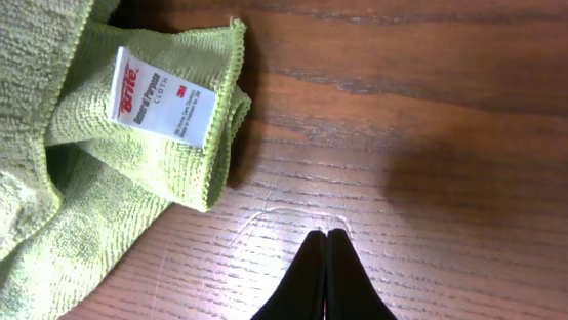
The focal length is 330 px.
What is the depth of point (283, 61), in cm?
13.3
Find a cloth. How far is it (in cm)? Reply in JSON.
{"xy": [94, 175], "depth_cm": 15.4}
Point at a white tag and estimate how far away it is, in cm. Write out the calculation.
Pixel: (160, 104)
Endpoints: (150, 130), (168, 72)
Span in pixels = √((168 - 150)² + (130 - 72)²) = 61 px
True span ≈ 2.0 cm
Depth = focal length · true span / span in pixels = 330 · 2.0 / 61 = 10.8 cm
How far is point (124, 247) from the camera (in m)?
0.15
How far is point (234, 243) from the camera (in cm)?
14.2
